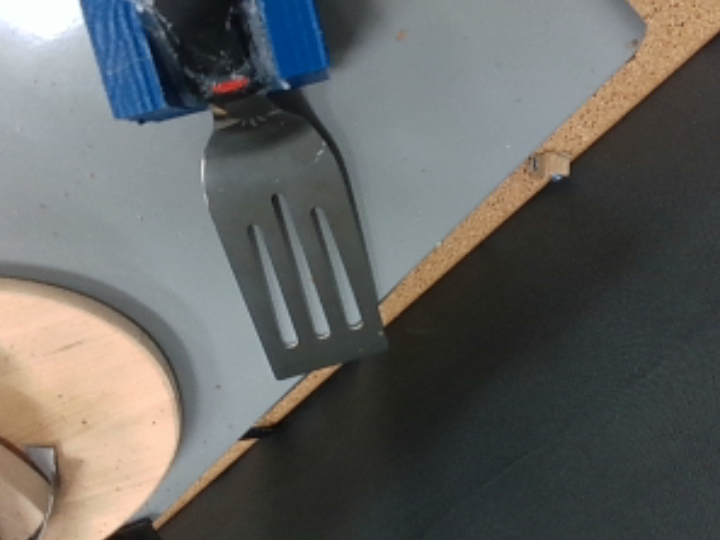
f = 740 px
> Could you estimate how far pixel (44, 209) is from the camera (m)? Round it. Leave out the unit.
0.22
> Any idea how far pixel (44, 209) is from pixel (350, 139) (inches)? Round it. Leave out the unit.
4
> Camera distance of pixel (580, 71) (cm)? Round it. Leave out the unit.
22
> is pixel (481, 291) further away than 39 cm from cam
yep
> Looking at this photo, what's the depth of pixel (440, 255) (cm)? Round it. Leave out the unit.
53
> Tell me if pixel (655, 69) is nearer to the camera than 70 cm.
yep
